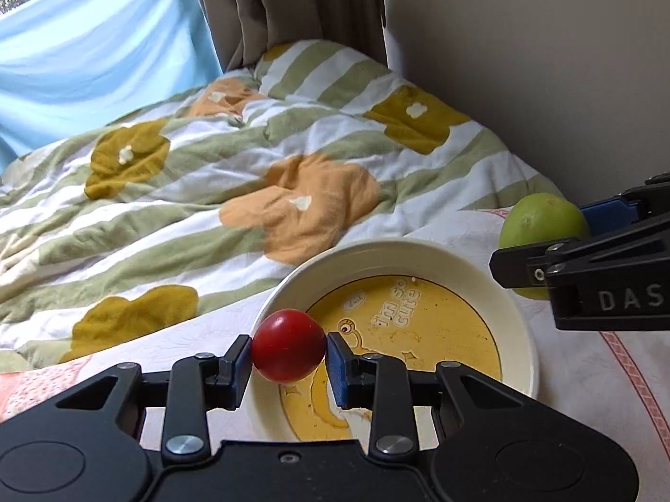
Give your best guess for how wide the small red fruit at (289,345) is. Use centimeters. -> 3.1 cm
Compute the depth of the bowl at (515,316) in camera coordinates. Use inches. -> 8.3 in
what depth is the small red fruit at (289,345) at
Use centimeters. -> 13.8 cm
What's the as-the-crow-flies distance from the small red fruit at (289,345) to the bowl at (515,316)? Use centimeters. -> 17.4 cm
